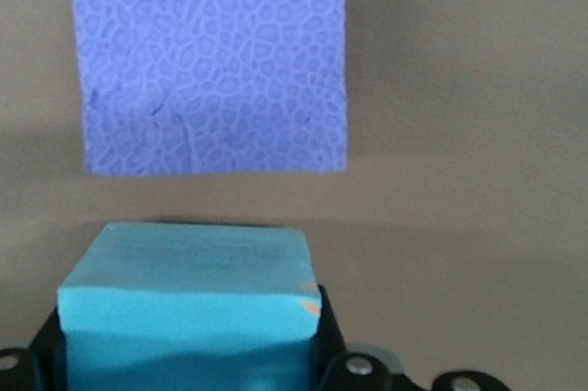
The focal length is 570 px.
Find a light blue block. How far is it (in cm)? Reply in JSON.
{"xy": [188, 321], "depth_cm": 12.7}
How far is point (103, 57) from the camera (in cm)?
13.2
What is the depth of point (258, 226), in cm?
19.5
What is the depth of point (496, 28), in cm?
18.0
